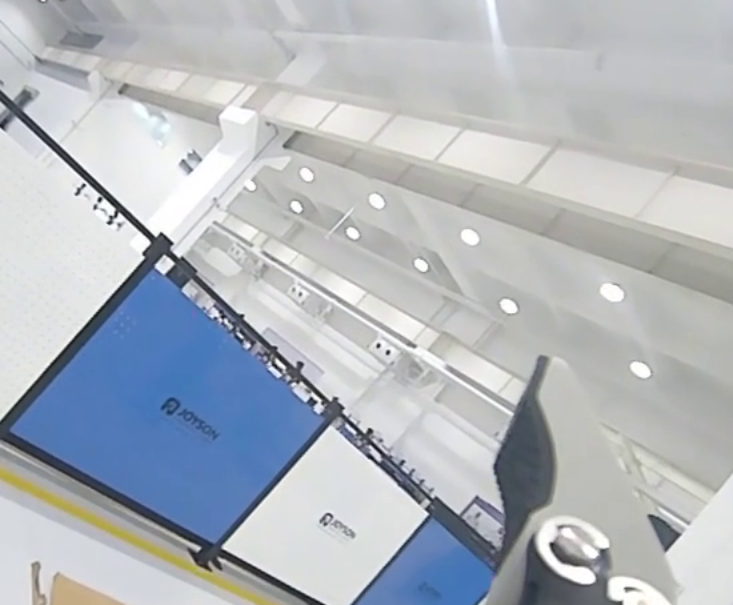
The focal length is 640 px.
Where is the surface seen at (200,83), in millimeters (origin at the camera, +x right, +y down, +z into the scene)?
(-3327, -4513, 12805)

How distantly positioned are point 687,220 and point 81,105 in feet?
34.565

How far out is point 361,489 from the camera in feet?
13.365

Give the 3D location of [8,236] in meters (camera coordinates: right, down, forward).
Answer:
(-1.341, -0.263, 2.211)

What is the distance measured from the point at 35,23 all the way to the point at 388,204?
28.097ft

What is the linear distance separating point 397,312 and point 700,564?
6.404 m

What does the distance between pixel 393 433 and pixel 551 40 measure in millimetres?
6404

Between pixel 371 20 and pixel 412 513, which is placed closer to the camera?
pixel 412 513

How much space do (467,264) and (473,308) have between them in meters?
0.813

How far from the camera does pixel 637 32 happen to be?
29.458 ft

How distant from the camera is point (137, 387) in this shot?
2.827m

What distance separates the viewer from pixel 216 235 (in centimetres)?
1311.5

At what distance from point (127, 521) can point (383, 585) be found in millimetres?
2263

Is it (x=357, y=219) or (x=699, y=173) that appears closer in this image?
(x=699, y=173)

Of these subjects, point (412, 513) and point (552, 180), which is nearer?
point (412, 513)

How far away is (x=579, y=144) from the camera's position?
10546 millimetres

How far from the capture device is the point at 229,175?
12452mm

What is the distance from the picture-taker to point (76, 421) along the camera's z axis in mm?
2697

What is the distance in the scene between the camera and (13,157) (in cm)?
212.5

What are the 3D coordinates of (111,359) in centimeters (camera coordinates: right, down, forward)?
(-111.7, 24.9, 268.2)

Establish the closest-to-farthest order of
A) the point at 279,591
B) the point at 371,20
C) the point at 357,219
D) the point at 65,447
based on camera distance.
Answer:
the point at 65,447, the point at 279,591, the point at 371,20, the point at 357,219

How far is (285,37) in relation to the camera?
12.269 m

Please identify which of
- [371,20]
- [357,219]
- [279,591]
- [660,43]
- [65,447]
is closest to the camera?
[65,447]
